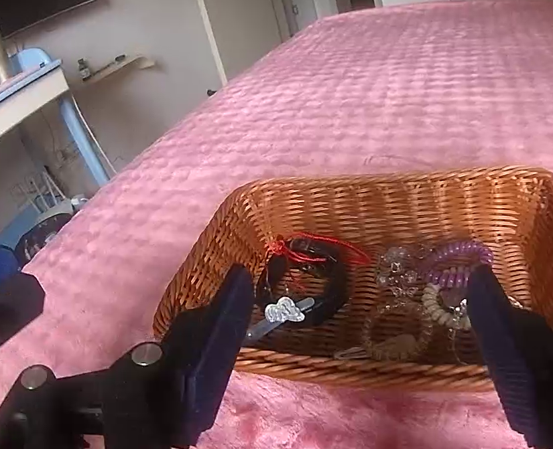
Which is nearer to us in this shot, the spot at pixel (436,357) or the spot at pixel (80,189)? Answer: The spot at pixel (436,357)
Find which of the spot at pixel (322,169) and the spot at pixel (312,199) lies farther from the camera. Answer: The spot at pixel (322,169)
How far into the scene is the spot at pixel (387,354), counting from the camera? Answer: Approx. 0.251 m
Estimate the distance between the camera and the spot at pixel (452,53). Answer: Approx. 0.707 m
